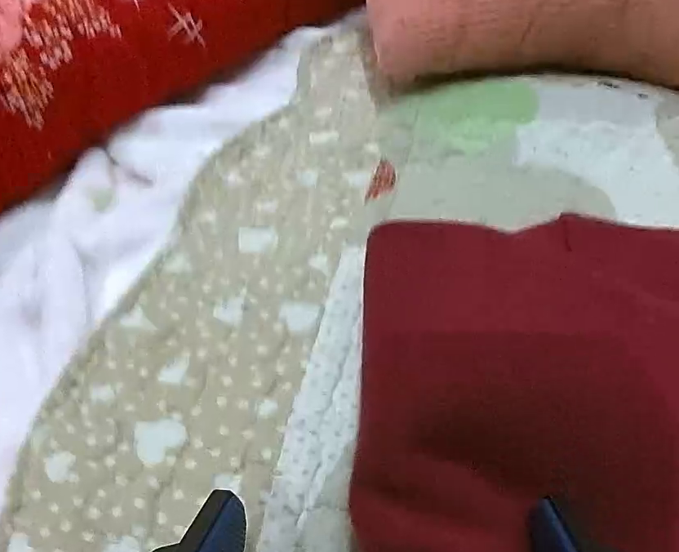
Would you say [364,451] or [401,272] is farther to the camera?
[401,272]

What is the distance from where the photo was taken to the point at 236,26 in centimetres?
36.1

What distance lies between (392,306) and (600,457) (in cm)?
7.3

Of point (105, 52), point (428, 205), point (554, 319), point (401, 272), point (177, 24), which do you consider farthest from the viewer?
point (177, 24)

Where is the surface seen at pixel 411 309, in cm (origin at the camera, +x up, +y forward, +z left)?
(-1.0, 14.5, -2.1)

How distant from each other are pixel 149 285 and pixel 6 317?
3.37 inches

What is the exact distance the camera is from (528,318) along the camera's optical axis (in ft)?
0.447

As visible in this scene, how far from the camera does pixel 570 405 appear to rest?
0.375 feet

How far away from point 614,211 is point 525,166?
0.175 ft

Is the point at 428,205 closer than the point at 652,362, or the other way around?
the point at 652,362

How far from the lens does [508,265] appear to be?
0.515ft

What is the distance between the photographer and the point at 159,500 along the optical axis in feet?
0.438

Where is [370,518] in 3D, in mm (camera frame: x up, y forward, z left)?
(-59, 112, -7)

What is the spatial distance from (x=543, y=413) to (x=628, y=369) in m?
0.032

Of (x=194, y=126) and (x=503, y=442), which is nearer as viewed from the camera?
(x=503, y=442)

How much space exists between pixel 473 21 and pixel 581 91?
90 millimetres

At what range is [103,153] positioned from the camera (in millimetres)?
294

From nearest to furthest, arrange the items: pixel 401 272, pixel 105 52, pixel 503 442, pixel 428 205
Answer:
1. pixel 503 442
2. pixel 401 272
3. pixel 428 205
4. pixel 105 52

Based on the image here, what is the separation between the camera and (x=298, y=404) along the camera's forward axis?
15.7cm

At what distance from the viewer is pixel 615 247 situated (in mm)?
178

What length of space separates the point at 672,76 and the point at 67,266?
436 mm

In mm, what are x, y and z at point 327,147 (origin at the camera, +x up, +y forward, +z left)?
(71, 272, 7)

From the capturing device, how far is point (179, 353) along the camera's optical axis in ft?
0.568
